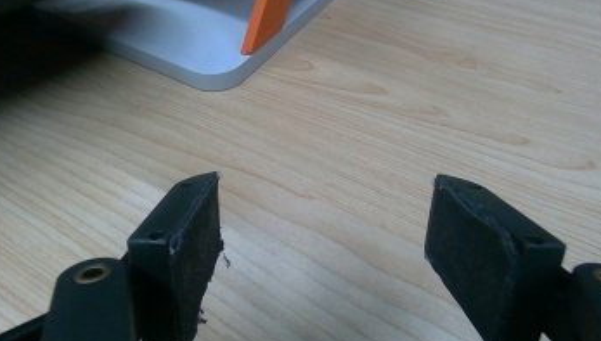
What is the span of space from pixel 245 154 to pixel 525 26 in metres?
0.246

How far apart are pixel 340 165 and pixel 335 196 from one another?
0.067ft

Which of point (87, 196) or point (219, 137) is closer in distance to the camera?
point (87, 196)

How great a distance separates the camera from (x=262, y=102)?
225 mm

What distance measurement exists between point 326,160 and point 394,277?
7.0cm

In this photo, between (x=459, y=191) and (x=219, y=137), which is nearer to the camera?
(x=459, y=191)

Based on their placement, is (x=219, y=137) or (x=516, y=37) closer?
(x=219, y=137)

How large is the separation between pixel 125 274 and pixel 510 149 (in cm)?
20.9

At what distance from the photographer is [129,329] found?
0.052 m

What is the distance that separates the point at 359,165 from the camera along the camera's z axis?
7.78 inches

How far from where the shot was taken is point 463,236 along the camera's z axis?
0.281ft

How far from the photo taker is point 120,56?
24.6 centimetres

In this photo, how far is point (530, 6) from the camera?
31.9 cm

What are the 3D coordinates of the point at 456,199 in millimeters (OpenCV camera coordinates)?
(36, 7, 89)

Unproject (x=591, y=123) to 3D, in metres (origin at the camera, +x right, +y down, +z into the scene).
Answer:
(0.172, -0.028, 0.229)

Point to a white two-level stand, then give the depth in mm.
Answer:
(182, 30), 253 mm

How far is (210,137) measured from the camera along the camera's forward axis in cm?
20.4

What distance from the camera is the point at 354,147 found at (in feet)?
0.674
